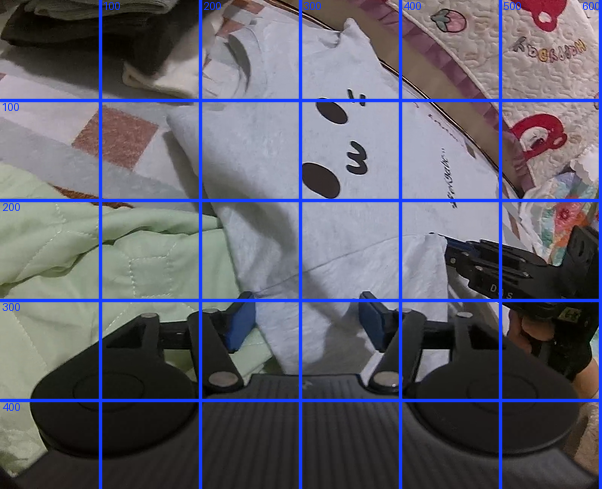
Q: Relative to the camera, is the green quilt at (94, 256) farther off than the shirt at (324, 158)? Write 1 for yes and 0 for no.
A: 0
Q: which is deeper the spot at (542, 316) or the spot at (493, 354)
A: the spot at (542, 316)
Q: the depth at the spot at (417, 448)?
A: ~4.0 centimeters
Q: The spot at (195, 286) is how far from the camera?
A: ~15.9 centimeters
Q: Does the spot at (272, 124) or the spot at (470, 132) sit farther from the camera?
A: the spot at (470, 132)
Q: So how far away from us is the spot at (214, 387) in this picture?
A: ~5.9 centimeters
